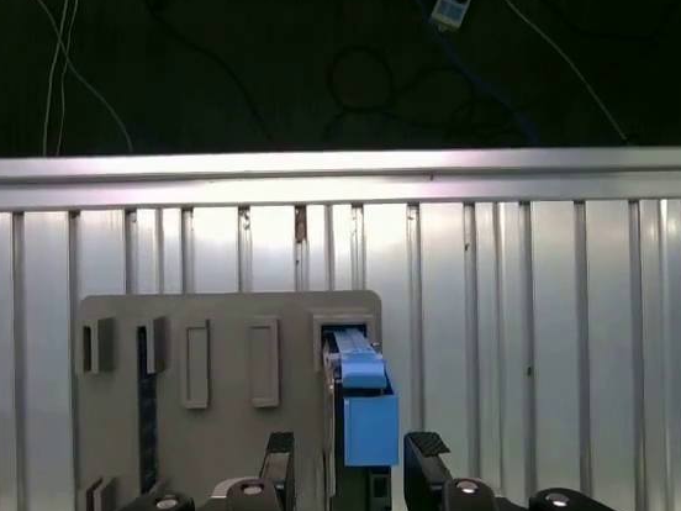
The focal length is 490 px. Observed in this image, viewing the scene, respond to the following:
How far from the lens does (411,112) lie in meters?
1.206

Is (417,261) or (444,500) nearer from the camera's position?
(444,500)

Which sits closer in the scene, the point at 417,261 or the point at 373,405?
the point at 373,405

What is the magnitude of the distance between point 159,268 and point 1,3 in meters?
1.255

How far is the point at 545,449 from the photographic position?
0.349 m

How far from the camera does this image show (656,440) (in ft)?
1.158

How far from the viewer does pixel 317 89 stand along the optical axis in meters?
1.195

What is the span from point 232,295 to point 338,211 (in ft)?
0.310

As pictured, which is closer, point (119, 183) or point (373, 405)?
point (373, 405)

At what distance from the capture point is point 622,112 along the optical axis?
123.6cm

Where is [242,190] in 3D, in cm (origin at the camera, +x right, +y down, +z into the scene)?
(-7.0, -4.6, 34.6)

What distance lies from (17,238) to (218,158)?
6.10 inches

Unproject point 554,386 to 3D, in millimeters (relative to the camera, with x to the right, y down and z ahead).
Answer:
(152, 94, 351)

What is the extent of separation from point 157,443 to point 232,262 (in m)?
0.135

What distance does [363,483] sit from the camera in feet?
0.617

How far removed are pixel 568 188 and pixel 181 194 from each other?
0.275m

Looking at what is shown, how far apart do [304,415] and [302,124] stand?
963mm

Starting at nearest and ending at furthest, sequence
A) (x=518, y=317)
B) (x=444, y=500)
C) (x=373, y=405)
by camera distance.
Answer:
(x=444, y=500)
(x=373, y=405)
(x=518, y=317)

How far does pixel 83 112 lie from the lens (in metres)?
1.169

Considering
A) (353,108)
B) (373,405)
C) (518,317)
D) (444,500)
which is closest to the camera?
(444,500)

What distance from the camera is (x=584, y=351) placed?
355 millimetres

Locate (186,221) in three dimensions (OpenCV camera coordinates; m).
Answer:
(-0.110, -0.024, 0.347)

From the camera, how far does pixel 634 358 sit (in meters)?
0.355
